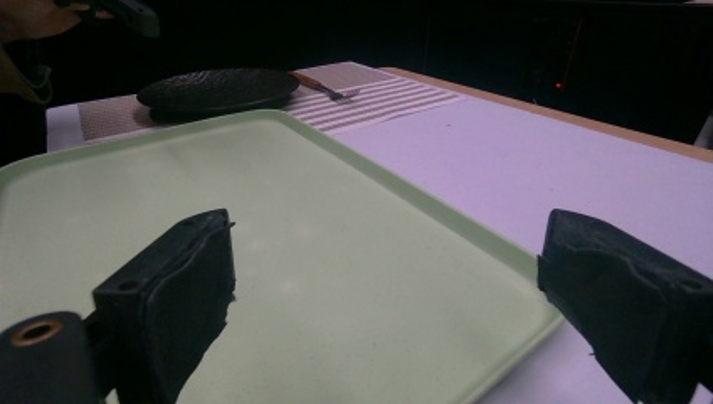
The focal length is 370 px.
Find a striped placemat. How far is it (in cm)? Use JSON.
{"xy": [392, 96], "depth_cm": 52.3}
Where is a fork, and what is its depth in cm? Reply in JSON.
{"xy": [308, 81], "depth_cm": 57.2}
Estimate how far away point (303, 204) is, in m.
0.275
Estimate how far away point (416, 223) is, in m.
0.254
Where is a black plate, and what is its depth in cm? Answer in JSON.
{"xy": [219, 91], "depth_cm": 52.4}
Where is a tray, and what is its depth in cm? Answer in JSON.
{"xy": [389, 312], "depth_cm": 18.8}
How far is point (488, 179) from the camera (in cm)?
31.4
